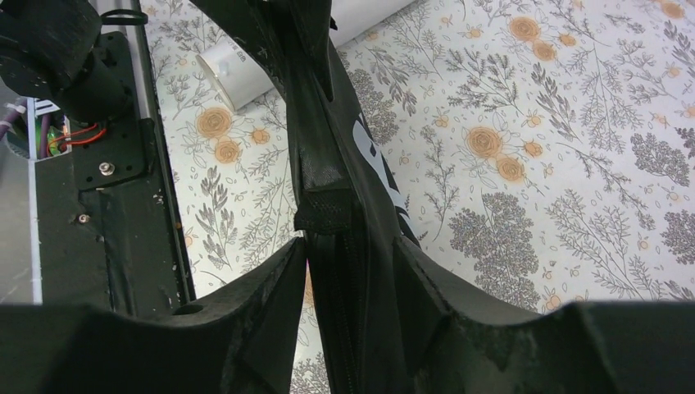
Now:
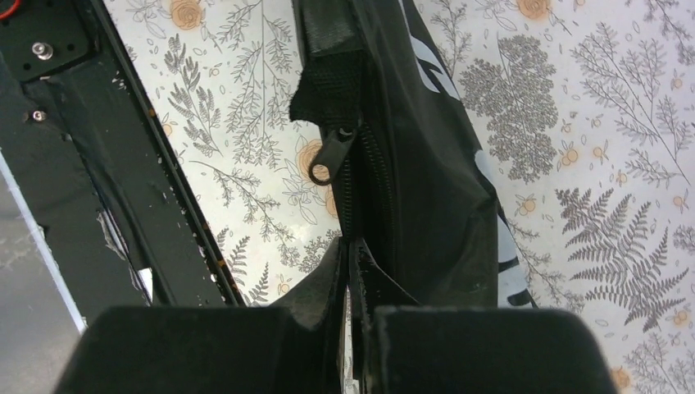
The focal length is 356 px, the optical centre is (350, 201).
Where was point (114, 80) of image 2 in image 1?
[155, 196]
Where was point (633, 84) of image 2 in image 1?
[603, 242]
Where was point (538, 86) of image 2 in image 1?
[518, 235]
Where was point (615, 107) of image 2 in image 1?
[590, 260]
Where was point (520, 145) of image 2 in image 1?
[505, 287]
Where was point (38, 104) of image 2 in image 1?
[87, 209]
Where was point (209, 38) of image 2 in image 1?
[240, 171]
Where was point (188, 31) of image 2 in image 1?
[225, 164]
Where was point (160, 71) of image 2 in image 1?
[194, 193]
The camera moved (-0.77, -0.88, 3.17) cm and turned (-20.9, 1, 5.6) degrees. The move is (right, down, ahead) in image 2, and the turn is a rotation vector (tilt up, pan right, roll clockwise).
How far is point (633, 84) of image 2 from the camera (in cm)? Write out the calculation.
In image 1: (603, 242)
Lens distortion: small
With the camera's turn undone = (603, 242) rotated by (20.9, -1, -5.6) degrees = (599, 85)
Parallax in x = 599 - 633 = -34 px
Pixels from centre = 599 - 350 = 249 px
Depth = (focal length * move right - pixels from centre * move ahead) / parallax = (356 * (-0.77) - 249 * 3.17) / (-34) = (-274.12 - 789.33) / (-34) = -1063.45 / (-34) = 31.3 cm
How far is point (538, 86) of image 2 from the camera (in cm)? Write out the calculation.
In image 1: (518, 235)
Lens distortion: small
With the camera's turn undone = (518, 235) rotated by (20.9, -1, -5.6) degrees = (513, 86)
Parallax in x = 513 - 538 = -25 px
Pixels from centre = 513 - 350 = 163 px
Depth = (focal length * move right - pixels from centre * move ahead) / parallax = (356 * (-0.77) - 163 * 3.17) / (-25) = (-274.12 - 516.71) / (-25) = -790.83 / (-25) = 31.6 cm
